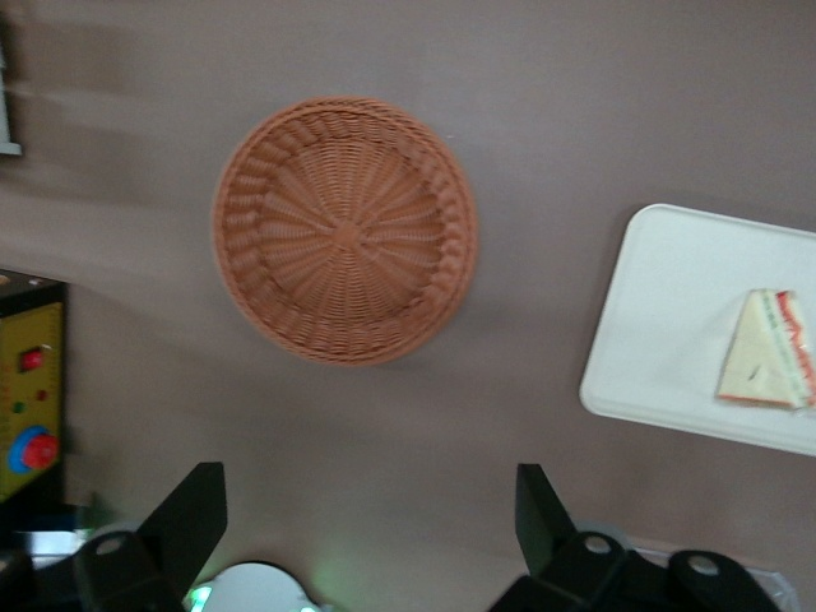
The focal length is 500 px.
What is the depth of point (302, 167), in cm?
56.4
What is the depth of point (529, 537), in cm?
12.9
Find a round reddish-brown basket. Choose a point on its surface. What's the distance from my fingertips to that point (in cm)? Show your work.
Where the fingertips would meet: pixel (374, 471), depth ≈ 16.3 cm
Round reddish-brown basket: pixel (344, 219), depth ≈ 57.9 cm
Forward = object depth - fingertip depth = 57.9 - 16.3 = 41.6 cm
Right of the fingertips ≈ -6.6 cm
Down from the fingertips ≈ -16.1 cm
Distance = √(forward² + right² + down²) = √(41.6² + (-6.6)² + (-16.1)²) = 45.1 cm
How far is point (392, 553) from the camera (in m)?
0.704
